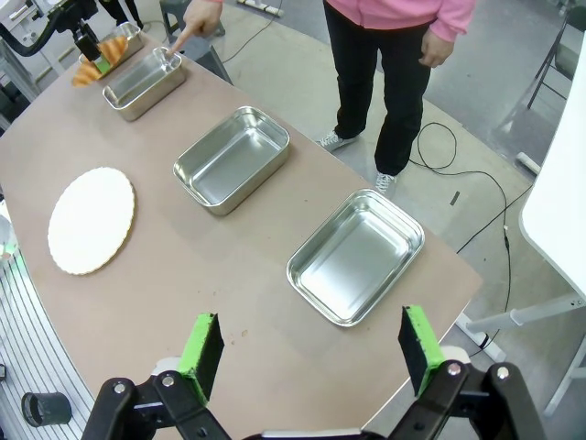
**Question:** Which one's nearer, the spot at pixel (429, 155) or the spot at pixel (31, 288)?
**Answer:** spot at pixel (31, 288)

**Question:** How far back from the lens is the spot at pixel (255, 331) (centimeters)?
**Answer:** 46.9

**Question:** Please tell me the depth of the spot at pixel (309, 72) as seen from the camera. Answer in centimeters.
**Answer:** 188.4

**Question:** Checking: how far is the spot at pixel (253, 145) from my camera right now (centimeters)?
**Answer:** 59.2

**Question:** I'd like the distance from the camera to the spot at pixel (26, 165). Answer in centimeters.
**Answer:** 65.7

**Question:** Please estimate how far the spot at pixel (26, 165) lies from the spot at pixel (31, 288). Answer in centimeters.
**Answer:** 32.4

**Question:** what is distance of the spot at pixel (294, 132) to the camera
Answer in centimeters.
**Answer:** 59.3

**Question:** Please give distance of the spot at pixel (309, 72) from the spot at pixel (294, 132). Answer in centimeters.
**Answer:** 150.6

